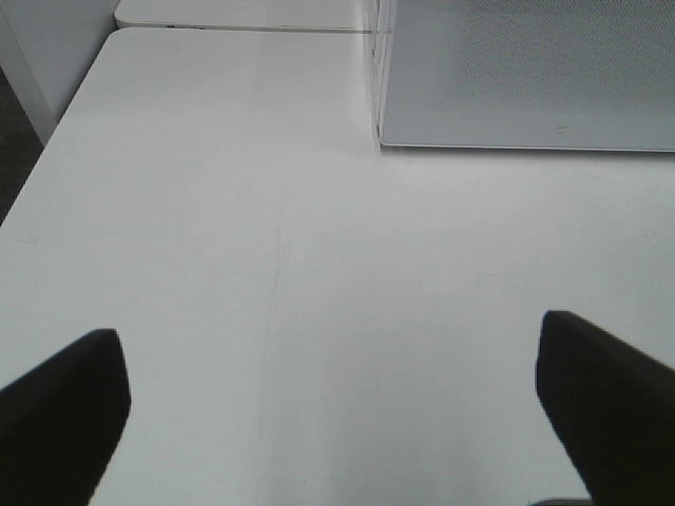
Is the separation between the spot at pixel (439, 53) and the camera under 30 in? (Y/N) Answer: Y
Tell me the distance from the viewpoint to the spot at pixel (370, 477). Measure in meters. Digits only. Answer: 0.342
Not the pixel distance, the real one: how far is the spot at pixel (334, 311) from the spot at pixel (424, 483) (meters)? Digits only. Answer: 0.140
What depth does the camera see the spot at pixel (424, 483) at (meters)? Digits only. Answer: 0.340
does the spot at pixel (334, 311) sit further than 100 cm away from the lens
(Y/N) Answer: N
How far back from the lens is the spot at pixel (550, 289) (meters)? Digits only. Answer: 0.437
